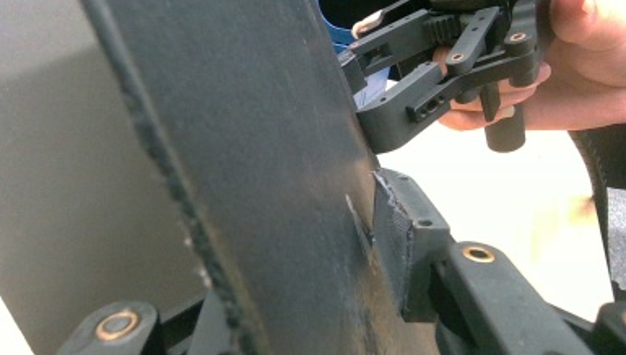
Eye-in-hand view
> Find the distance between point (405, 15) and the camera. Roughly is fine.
around 23 cm
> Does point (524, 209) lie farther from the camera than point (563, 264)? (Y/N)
Y
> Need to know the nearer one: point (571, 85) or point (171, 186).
point (171, 186)
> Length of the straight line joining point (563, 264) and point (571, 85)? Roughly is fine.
around 15 cm
